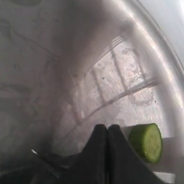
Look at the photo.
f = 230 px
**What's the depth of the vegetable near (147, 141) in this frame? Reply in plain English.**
From the viewpoint of this photo, the vegetable near (147, 141) is 157 mm away.

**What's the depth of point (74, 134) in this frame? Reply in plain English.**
From the viewpoint of this photo, point (74, 134) is 145 mm away.

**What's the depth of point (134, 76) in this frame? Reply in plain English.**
From the viewpoint of this photo, point (134, 76) is 182 mm away.

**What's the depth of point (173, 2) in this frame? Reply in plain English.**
From the viewpoint of this photo, point (173, 2) is 241 mm away.

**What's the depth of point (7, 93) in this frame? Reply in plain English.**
From the viewpoint of this photo, point (7, 93) is 130 mm away.

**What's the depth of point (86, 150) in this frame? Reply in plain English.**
From the viewpoint of this photo, point (86, 150) is 91 mm away.

